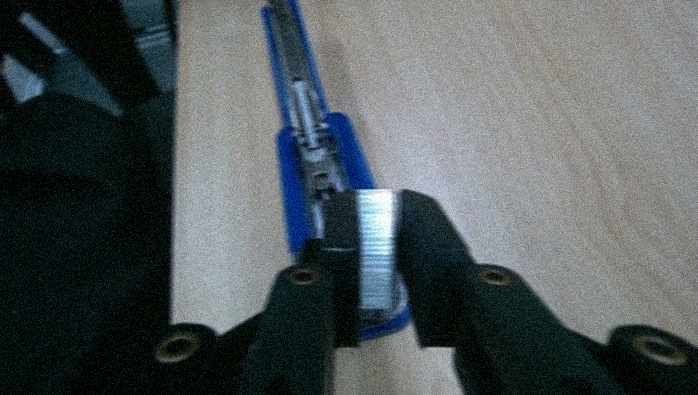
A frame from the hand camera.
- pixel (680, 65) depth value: 9in
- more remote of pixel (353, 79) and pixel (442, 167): pixel (353, 79)
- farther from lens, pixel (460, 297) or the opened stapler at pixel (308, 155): the opened stapler at pixel (308, 155)
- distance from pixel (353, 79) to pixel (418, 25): 3in
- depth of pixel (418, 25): 10in
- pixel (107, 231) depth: 9in
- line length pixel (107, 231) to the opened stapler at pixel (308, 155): 6in
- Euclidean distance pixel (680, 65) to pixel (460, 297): 10in
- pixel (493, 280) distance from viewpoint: 3in
